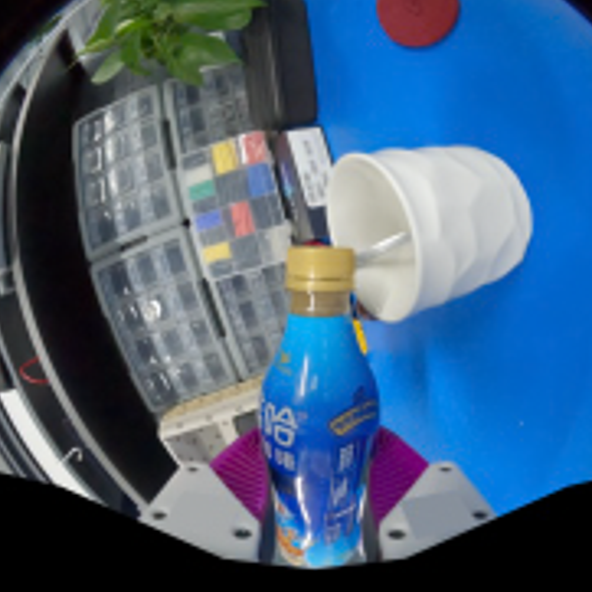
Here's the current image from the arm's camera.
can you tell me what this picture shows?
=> a gripper with purple fingers is holding a blue bottle over a blue surface, with a white cup on its side, clear compartment boxes and a leafy green plant nearby.
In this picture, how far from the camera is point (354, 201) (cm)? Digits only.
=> 15.5
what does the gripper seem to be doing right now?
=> holding a bottle
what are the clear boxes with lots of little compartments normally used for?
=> sorting and storing small parts
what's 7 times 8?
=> 56
